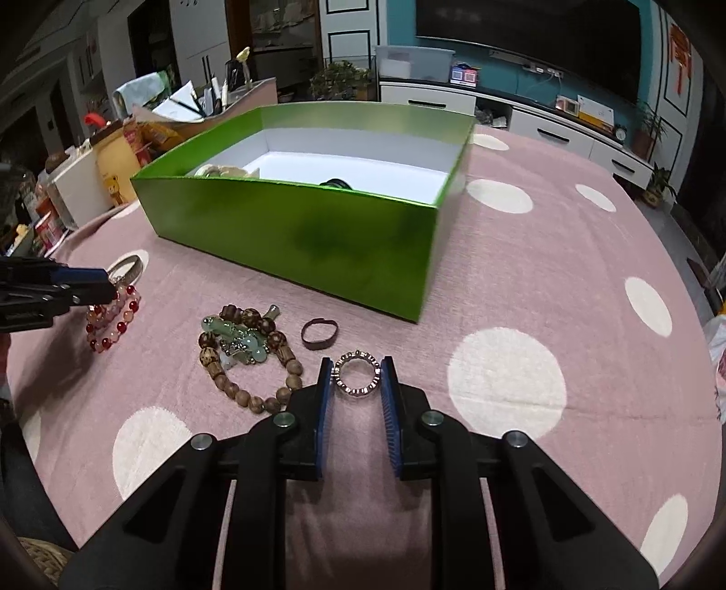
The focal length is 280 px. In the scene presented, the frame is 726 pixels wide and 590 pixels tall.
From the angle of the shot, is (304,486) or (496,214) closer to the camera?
(304,486)

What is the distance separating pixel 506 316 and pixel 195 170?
1.075ft

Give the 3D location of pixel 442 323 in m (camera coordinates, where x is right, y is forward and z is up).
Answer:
(0.047, 0.154, -0.016)

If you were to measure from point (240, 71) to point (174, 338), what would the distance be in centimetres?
56.0

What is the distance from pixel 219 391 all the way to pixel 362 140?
0.939 ft

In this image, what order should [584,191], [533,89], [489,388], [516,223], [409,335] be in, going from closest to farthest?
1. [489,388]
2. [409,335]
3. [516,223]
4. [584,191]
5. [533,89]

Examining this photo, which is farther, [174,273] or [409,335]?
[174,273]

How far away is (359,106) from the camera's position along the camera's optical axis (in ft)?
0.833

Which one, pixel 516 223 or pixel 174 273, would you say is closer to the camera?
pixel 174 273

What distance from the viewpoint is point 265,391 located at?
13.1 centimetres

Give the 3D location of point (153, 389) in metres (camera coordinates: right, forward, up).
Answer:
(-0.125, 0.128, -0.057)

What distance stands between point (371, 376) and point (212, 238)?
0.485 ft

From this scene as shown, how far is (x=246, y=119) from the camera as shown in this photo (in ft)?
0.933

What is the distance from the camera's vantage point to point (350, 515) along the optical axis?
0.091 meters

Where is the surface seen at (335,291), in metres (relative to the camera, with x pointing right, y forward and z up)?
(-0.014, 0.164, 0.002)

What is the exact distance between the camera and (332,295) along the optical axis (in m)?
0.170

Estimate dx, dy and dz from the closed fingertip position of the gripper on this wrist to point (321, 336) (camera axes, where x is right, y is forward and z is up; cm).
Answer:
(-2.2, 2.3, 1.4)

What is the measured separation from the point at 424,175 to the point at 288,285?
189 mm

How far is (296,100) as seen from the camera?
282.3 centimetres

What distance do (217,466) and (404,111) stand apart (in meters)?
0.309

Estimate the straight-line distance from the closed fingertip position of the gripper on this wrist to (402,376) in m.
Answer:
0.021

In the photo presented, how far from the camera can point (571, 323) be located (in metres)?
0.146

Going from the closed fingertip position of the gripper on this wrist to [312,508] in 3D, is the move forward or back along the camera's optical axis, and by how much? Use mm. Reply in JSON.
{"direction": "back", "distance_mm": 36}

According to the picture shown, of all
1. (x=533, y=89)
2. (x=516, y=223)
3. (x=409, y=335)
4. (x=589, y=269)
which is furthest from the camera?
(x=533, y=89)

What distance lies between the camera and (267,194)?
0.416 ft

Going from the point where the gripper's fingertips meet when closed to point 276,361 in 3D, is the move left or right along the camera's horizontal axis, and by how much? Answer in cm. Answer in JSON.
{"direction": "left", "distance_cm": 4.6}

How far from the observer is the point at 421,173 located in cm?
27.1
